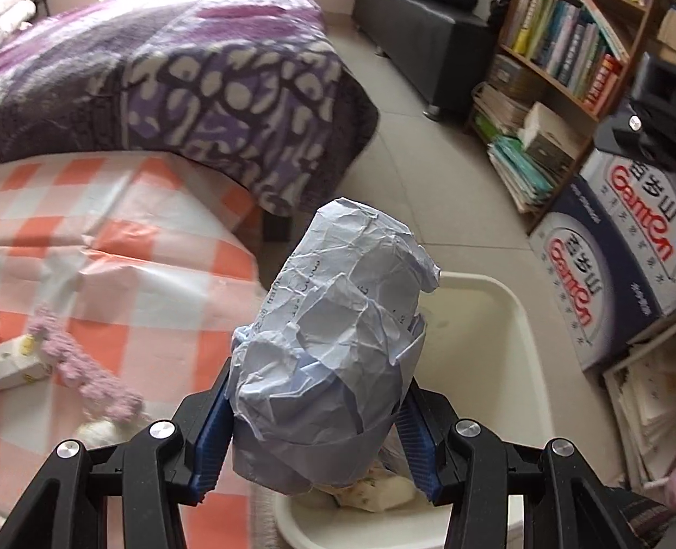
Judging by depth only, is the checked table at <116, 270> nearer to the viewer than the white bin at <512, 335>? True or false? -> True
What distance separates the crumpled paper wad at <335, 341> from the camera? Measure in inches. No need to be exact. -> 3 inches
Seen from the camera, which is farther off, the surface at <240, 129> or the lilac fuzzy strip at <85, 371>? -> The surface at <240, 129>
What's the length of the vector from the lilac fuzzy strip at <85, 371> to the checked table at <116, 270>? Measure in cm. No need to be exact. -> 9 centimetres
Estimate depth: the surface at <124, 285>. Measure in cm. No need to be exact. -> 22 centimetres
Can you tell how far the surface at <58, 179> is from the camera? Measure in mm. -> 280 millimetres
